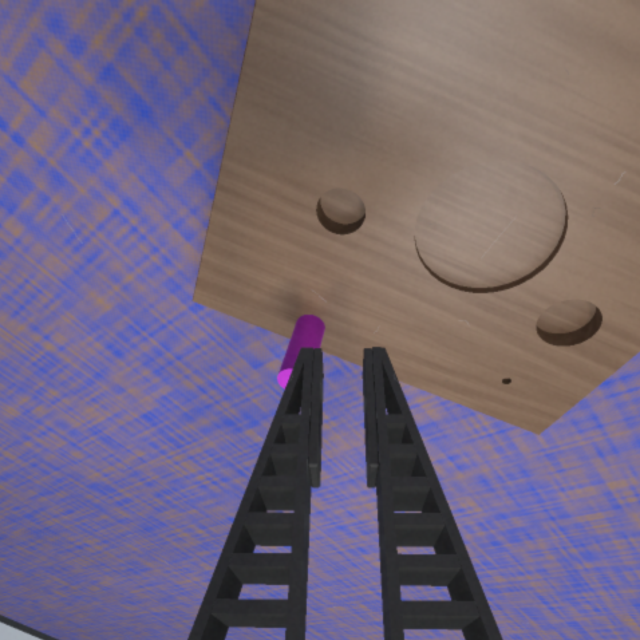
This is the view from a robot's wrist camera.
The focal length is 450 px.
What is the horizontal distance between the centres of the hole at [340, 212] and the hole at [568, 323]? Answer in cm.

10.4

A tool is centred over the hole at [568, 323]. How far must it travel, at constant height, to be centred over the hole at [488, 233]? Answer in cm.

5.5

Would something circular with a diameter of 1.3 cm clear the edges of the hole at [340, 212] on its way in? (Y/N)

Y.

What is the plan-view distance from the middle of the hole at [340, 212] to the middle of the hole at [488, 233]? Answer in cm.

5.5

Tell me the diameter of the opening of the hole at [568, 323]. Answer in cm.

2.5

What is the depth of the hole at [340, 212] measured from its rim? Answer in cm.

0.9

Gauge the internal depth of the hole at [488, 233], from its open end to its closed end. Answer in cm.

0.4

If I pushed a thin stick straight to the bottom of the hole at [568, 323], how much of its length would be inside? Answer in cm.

0.8

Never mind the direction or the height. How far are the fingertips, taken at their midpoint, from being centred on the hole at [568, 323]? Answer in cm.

8.9

